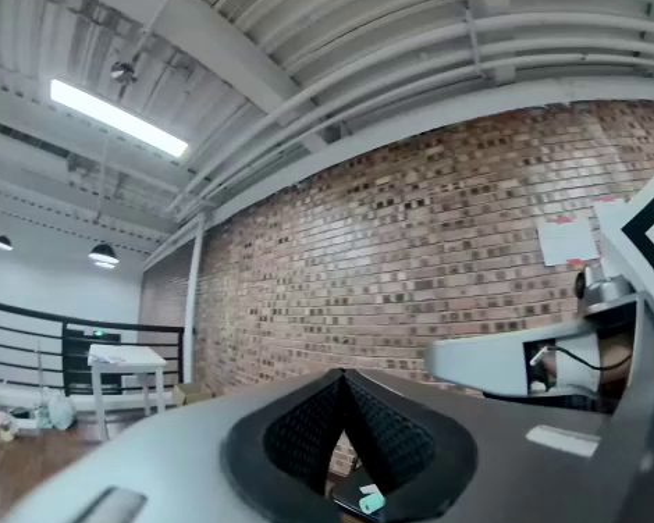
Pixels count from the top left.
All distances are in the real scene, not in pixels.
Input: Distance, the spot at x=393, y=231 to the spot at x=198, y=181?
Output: around 2.25 m
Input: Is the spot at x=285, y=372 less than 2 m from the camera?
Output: yes
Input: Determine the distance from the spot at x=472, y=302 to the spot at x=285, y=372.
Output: around 1.37 m
